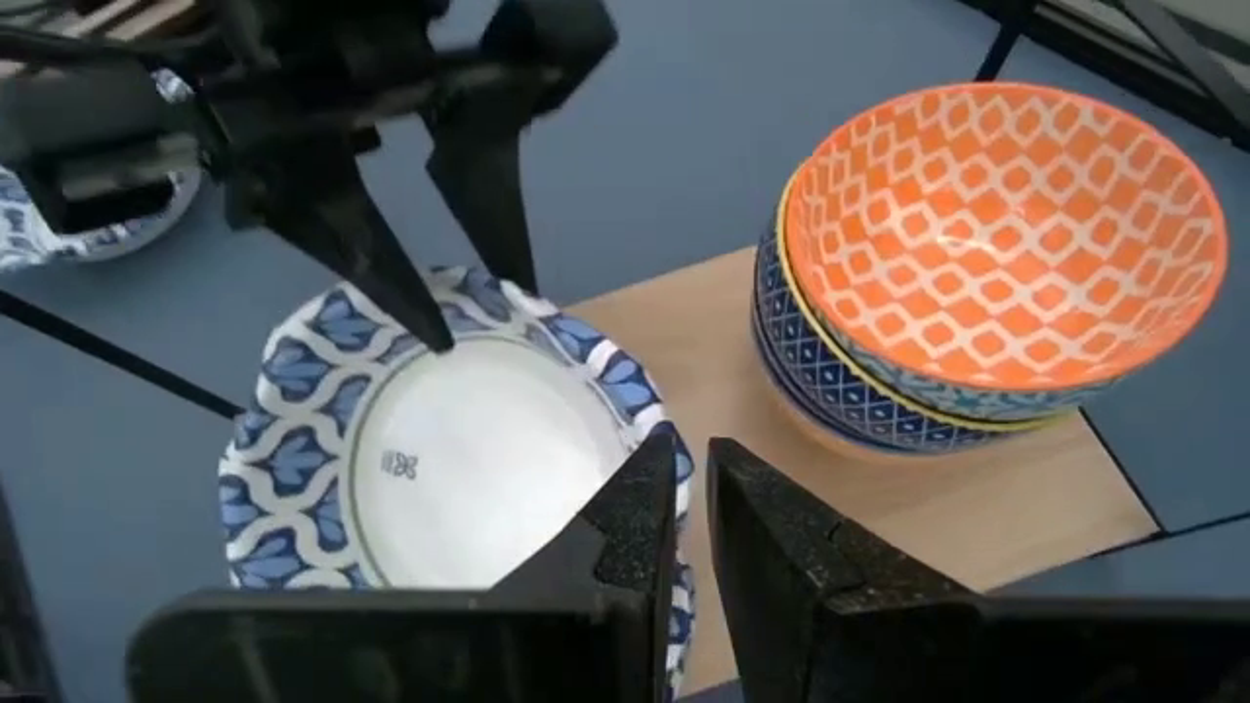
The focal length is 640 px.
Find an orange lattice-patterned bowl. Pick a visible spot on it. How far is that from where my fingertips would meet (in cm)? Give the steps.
Where the fingertips would meet: at (696, 463), depth ≈ 10.9 cm
Orange lattice-patterned bowl: at (1008, 233), depth ≈ 23.1 cm
Ahead = object depth - fingertip depth = 23.1 - 10.9 = 12.2 cm
Right of the fingertips ≈ 12.7 cm
Down from the fingertips ≈ -6.3 cm
Straight-line distance = sqrt(ahead^2 + right^2 + down^2) = sqrt(12.2^2 + 12.7^2 + (-6.3)^2) = 18.7 cm
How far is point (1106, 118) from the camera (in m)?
0.20
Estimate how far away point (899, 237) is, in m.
0.24
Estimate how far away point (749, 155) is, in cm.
43.4
